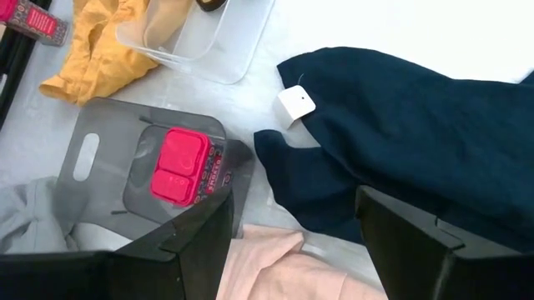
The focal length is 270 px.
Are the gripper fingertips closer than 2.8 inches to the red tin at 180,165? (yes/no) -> No
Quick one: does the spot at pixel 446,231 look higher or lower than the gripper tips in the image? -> Lower
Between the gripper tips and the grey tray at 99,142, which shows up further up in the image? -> The grey tray at 99,142
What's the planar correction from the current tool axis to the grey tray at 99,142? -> 8.7 inches to the left, then 2.0 inches down
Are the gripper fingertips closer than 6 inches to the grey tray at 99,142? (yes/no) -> No
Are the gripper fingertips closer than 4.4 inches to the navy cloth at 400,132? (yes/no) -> No
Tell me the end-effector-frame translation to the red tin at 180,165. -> 3.6 inches to the left, then 1.6 inches down, then 4.9 inches forward
